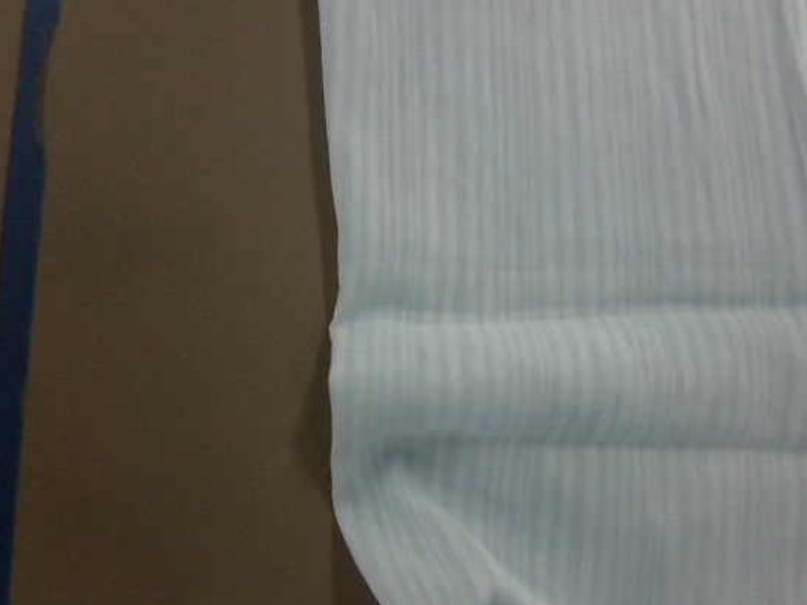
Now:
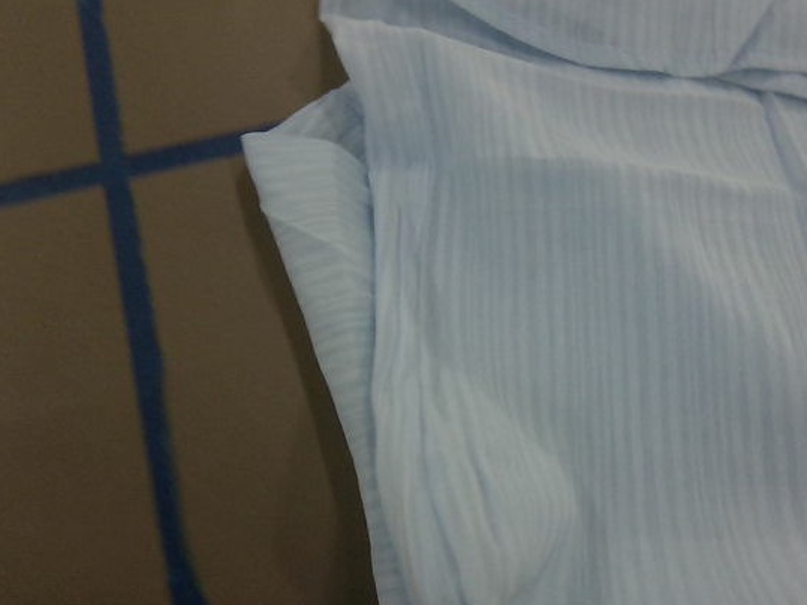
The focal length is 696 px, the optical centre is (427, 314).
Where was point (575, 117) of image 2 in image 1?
out of view
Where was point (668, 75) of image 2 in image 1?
out of view
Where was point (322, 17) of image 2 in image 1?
out of view
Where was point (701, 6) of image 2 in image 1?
out of view
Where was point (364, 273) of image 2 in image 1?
out of view
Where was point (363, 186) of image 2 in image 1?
out of view
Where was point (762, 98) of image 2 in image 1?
out of view
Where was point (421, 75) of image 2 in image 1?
out of view
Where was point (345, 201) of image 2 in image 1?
out of view
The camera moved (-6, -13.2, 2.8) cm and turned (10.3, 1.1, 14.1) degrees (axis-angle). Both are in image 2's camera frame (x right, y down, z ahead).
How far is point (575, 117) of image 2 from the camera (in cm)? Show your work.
In image 1: out of view, so can't triangulate
Estimated depth ≈ 24.2 cm
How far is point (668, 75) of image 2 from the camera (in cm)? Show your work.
In image 1: out of view, so can't triangulate
Estimated depth ≈ 25.8 cm
